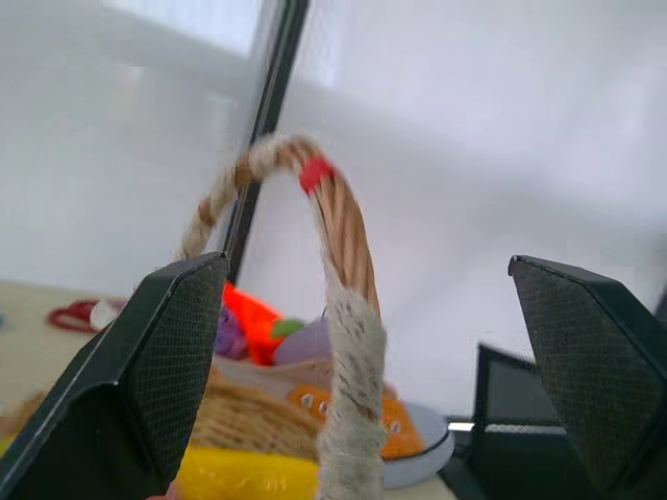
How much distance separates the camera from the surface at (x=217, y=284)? I'd say 98 mm.
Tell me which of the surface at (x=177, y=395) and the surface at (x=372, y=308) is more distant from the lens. The surface at (x=372, y=308) is the farther one.
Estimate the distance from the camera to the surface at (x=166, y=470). That's 70 mm.
